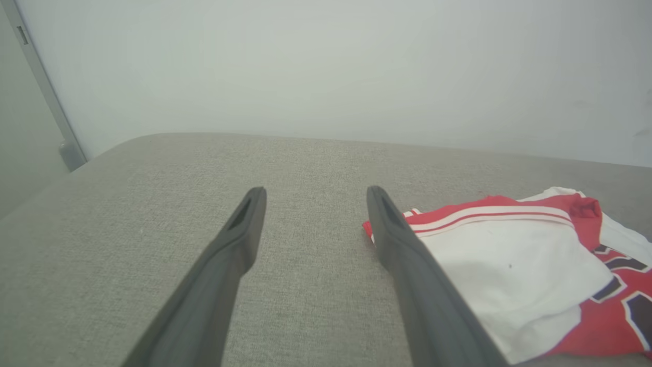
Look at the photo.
**Question:** how far is it the spot at (x=575, y=254) to the garment seen at (x=515, y=267)
In centimetres, please. Roughly is fine. Format: JSON
**Answer:** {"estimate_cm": 5}

**Question:** how far is it the spot at (x=529, y=99) to the spot at (x=235, y=256)
In centimetres, please. Roughly is fine. Format: JSON
**Answer:** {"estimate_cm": 70}

**Question:** how far is it the spot at (x=243, y=101) to the spot at (x=283, y=256)
In centimetres, please. Roughly is fine. Format: JSON
**Answer:** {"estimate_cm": 47}

**Question:** how far is it the spot at (x=246, y=282) to the spot at (x=569, y=346)
In centimetres, please. Roughly is fine. Format: JSON
**Answer:** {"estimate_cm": 23}

**Question:** Where along the depth axis is the spot at (x=283, y=256), counting from the camera? In centimetres, please. Roughly is fine. Format: JSON
**Answer:** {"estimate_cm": 22}

**Question:** Is the garment seen at (x=515, y=267) less than 40 centimeters away from where the picture was taken? Format: JSON
**Answer:** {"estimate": true}

